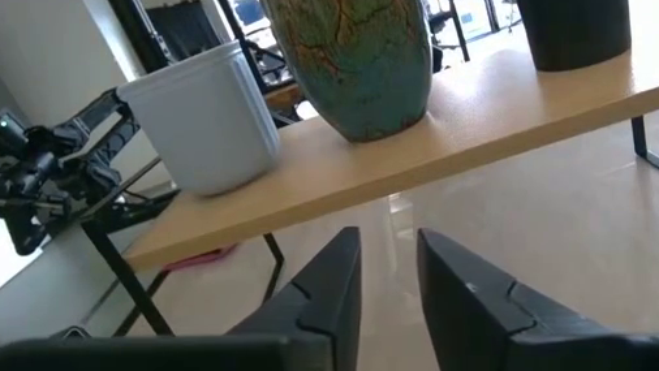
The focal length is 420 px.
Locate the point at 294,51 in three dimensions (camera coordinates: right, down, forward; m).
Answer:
(-0.021, -0.081, 0.256)

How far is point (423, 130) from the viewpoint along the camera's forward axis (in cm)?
26.0

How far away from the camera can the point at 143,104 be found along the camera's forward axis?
27.9 cm

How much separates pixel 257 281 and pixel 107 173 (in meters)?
0.516

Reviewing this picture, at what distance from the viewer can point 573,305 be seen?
28.1 centimetres

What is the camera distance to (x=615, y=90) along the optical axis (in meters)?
0.203

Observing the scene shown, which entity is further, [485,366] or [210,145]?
[210,145]

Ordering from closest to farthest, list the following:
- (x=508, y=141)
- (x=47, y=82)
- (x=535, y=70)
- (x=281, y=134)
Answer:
(x=508, y=141)
(x=535, y=70)
(x=281, y=134)
(x=47, y=82)

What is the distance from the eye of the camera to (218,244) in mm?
249

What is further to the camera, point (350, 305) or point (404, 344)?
point (404, 344)

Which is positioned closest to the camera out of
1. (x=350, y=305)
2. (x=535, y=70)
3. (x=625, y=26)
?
(x=350, y=305)

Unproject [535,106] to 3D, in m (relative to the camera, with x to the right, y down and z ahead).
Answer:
(0.115, -0.044, 0.227)

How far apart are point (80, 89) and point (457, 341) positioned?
437.4 cm

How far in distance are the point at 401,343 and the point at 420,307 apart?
0.120ft

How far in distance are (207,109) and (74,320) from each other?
2.811m

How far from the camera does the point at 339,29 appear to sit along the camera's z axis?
24.0 centimetres

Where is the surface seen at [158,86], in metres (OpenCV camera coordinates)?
(-0.107, -0.062, 0.272)

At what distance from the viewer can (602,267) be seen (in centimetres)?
29.9

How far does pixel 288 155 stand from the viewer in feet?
1.080

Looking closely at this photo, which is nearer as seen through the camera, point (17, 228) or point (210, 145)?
point (210, 145)

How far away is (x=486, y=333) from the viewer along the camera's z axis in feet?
0.222

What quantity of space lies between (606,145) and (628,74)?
0.897 feet

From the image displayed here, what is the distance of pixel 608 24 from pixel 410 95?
0.127 m
